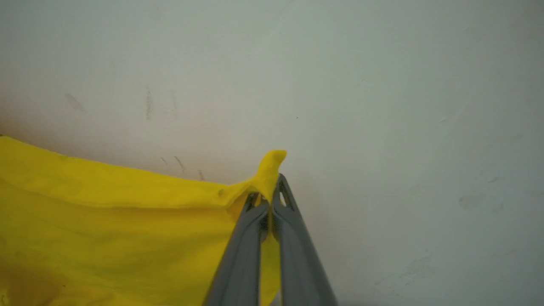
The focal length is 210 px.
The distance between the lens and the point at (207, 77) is 14.1 cm.
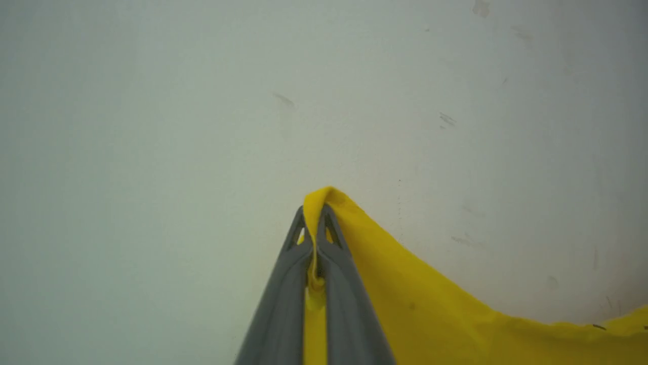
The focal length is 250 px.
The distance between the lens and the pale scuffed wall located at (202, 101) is 21.1 cm.
